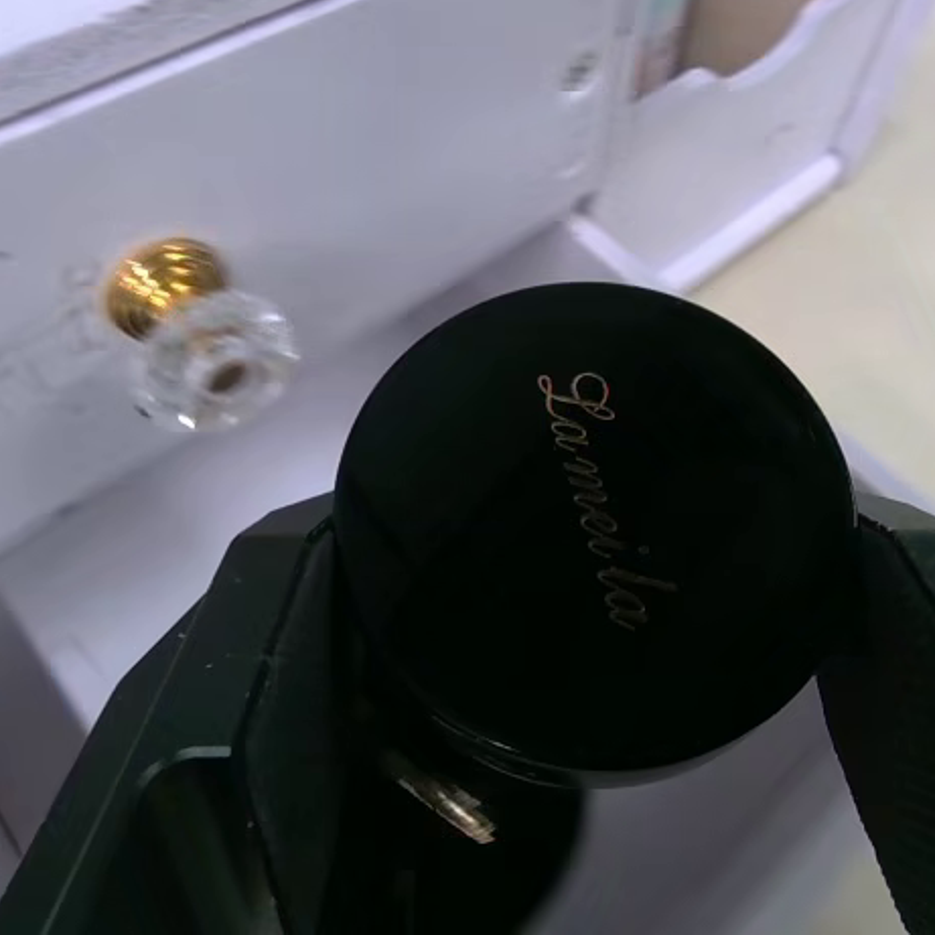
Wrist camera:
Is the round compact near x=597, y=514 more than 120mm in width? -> no
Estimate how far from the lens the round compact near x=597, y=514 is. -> Depth: 3.0in.
